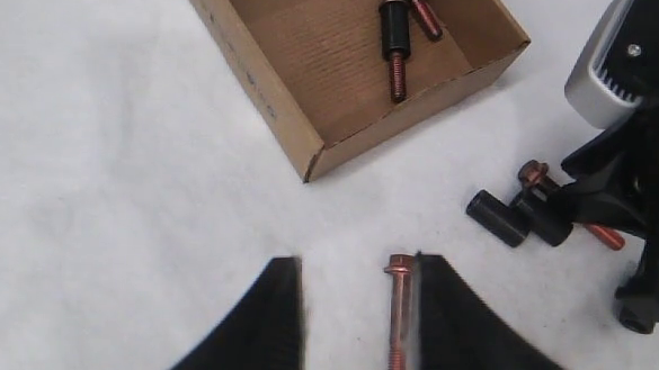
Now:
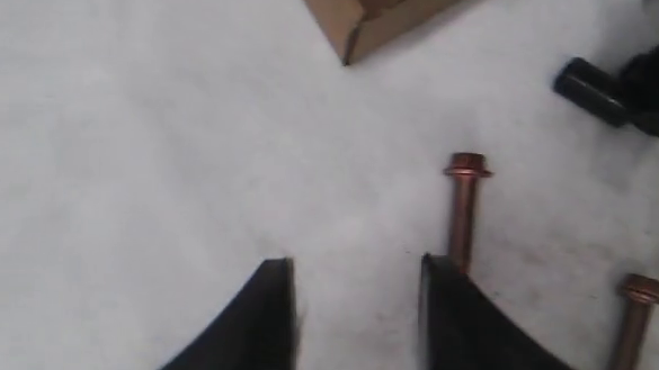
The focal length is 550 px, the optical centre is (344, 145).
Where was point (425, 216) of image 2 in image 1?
[367, 309]
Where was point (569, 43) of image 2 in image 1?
[474, 174]
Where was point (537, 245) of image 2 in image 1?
hidden
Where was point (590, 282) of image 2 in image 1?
hidden
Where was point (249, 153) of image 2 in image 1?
[223, 253]
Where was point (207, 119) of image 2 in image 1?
[190, 225]
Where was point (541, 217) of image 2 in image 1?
hidden
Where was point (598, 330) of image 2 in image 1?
out of view
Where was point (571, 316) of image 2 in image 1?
out of view
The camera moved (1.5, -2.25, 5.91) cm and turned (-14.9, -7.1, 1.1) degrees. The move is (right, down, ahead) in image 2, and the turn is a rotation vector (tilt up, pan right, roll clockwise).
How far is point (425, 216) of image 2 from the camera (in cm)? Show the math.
Match in image 1: (367, 309)
Lens distortion: small
With the camera's turn undone = (367, 309) rotated by (14.9, 7.1, -1.1) degrees = (436, 161)
Parallax in y = 161 - 216 = -55 px
Pixels from centre = 161 - 145 = 16 px
Depth = (focal length * move down - pixels from centre * move ahead) / parallax = (550 * (-2.25) - 16 * 5.91) / (-55) = (-1237.5 - 94.56) / (-55) = -1332.06 / (-55) = 24.2 cm
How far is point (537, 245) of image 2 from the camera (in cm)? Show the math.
Match in image 1: hidden, so can't triangulate
Depth by eye ≈ 24.4 cm
